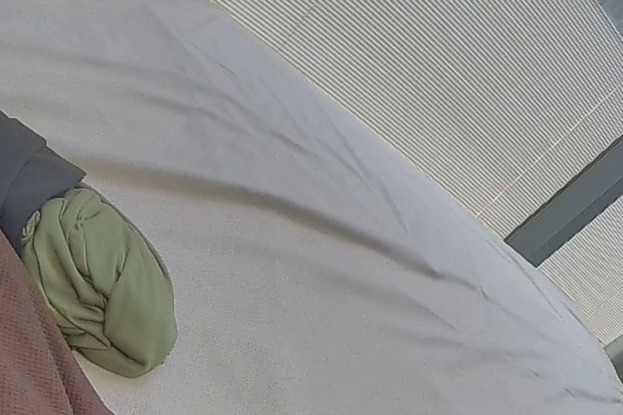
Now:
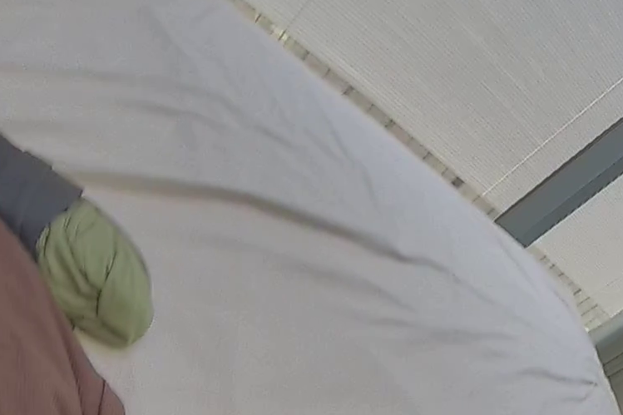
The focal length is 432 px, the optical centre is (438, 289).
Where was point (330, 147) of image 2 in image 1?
[346, 160]
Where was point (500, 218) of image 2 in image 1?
[506, 240]
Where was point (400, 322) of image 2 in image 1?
[444, 342]
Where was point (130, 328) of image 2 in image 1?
[148, 349]
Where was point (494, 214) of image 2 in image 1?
[500, 236]
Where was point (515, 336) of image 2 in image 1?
[547, 356]
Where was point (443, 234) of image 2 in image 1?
[464, 252]
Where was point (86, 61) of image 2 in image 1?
[84, 47]
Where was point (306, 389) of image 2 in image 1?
out of view
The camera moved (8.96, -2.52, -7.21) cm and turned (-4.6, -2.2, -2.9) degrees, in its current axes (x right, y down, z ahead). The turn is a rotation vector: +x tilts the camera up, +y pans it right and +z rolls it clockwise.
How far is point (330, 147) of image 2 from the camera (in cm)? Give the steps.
Same point in image 1: (346, 160)
Lens distortion: too large to triangulate
Estimated depth ≈ 84.5 cm
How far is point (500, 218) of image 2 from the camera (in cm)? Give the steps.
Same point in image 1: (506, 240)
Lens distortion: small
Corrected for the turn = (506, 240) rotated by (4.6, 2.2, 2.9) degrees = (527, 208)
Disparity in x = 527 − 500 = 27 px
Pixels from centre = 527 − 438 = 89 px
Depth = (focal length × move right − pixels from centre × move ahead) / disparity = (432 × 8.96 − 89 × (-7.21)) / 27 = (3870.72 − (-641.69)) / 27 = 4512.41 / 27 = 167.1 cm
